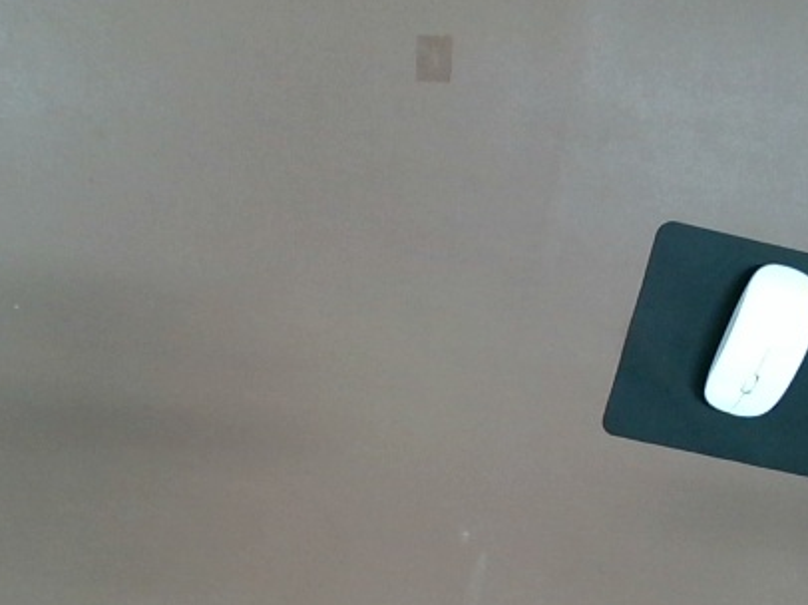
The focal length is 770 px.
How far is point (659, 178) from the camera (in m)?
0.54
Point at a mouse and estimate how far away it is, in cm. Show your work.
Location: (773, 323)
Edges: (733, 415), (797, 271)
Size in the image = sqrt((797 - 733)**2 + (415 - 271)**2) = 158 px
Real size ~ 11.0 cm
Distance = focal length * real size / size in the image = 770 * 11.0 / 158 = 53.6 cm
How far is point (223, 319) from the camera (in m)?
0.56
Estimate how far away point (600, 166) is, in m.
0.54
